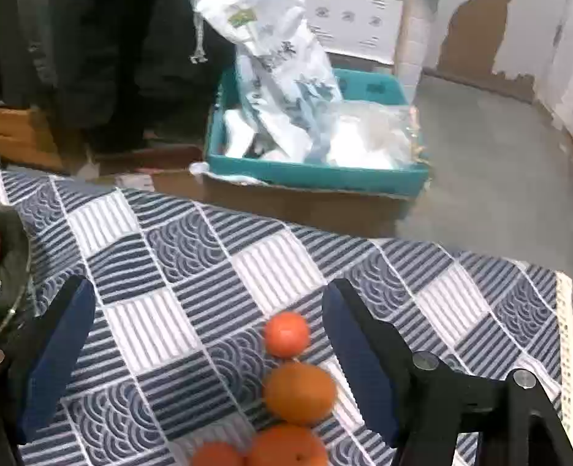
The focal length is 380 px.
The bowl seen at x=11, y=275 is further than the point at x=149, y=430 by how much? [centimetres] A rough figure will do.
Answer: 7
Which is the more faraway one, the point at x=320, y=70 or the oranges seen at x=299, y=392?
Answer: point at x=320, y=70
Let me know how far beyond the point at x=358, y=439 the point at x=286, y=62 sits along the viewing direction. [centimetres] A rough figure will do.
Answer: 26
Camera-to-point at x=449, y=242 range? [centimetres] A rough figure will do.
Answer: 96
How far off is the point at x=125, y=208 from whoever took this picture? [centimetres] A rough figure will do.
Answer: 41
What's the depth of the point at x=447, y=116 in this frame? [centimetres] A rough figure will do.
Answer: 134
